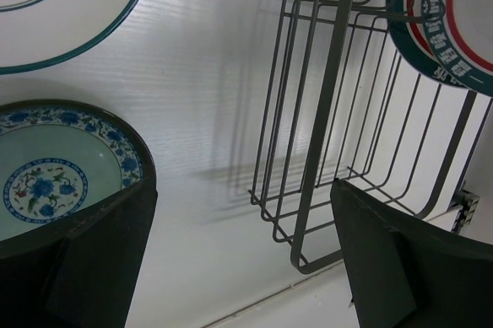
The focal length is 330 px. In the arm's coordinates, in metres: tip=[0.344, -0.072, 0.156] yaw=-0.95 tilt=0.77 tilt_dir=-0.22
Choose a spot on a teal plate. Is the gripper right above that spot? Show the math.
Teal plate: at (59, 156)
Where the gripper would land: (137, 110)
Gap right in the image ≈ -0.059 m
Gap up in the image ≈ -0.023 m
Image right, in the arm's axes = (cos(yaw), sin(yaw)) = (cos(-0.95), sin(-0.95)) = (0.582, -0.813)
Image up, in the arm's axes = (-sin(yaw), cos(yaw)) = (0.813, 0.582)
Move = gap right × image right + gap up × image up = -0.059 × (0.582, -0.813) + (-0.023) × (0.813, 0.582) = (-0.053, 0.035) m
Goal = tip + move = (0.344, -0.072) + (-0.053, 0.035) = (0.291, -0.037) m
Length of the move = √((-0.053)² + 0.035²) = 0.064 m
Lined up (within 0.02 m)? 0.064 ≥ 0.02, so no
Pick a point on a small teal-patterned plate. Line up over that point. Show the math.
Small teal-patterned plate: at (475, 39)
Where the gripper would land: (137, 110)
Gap right in the image ≈ 0.273 m
Gap up in the image ≈ 0.048 m
Image right, in the arm's axes = (cos(yaw), sin(yaw)) = (cos(-0.95), sin(-0.95)) = (0.582, -0.813)
Image up, in the arm's axes = (-sin(yaw), cos(yaw)) = (0.813, 0.582)
Move = gap right × image right + gap up × image up = 0.273 × (0.582, -0.813) + 0.048 × (0.813, 0.582) = (0.198, -0.194) m
Goal = tip + move = (0.344, -0.072) + (0.198, -0.194) = (0.542, -0.266) m
Length of the move = √(0.198² + (-0.194)²) = 0.277 m
Lined up before the move (within 0.02 m)? 0.277 ≥ 0.02, so no
